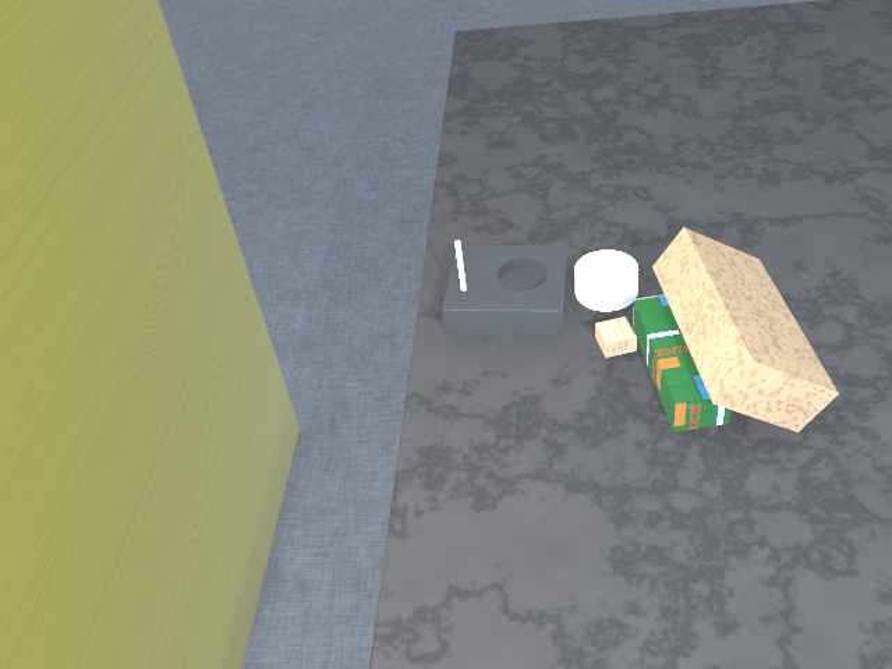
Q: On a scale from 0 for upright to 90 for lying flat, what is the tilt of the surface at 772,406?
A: 0 deg.
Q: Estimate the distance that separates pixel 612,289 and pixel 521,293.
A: 0.068 m.
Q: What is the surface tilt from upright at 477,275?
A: 90 deg.
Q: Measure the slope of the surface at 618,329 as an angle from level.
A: 0 deg.
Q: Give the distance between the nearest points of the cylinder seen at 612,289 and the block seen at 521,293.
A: 0.008 m.
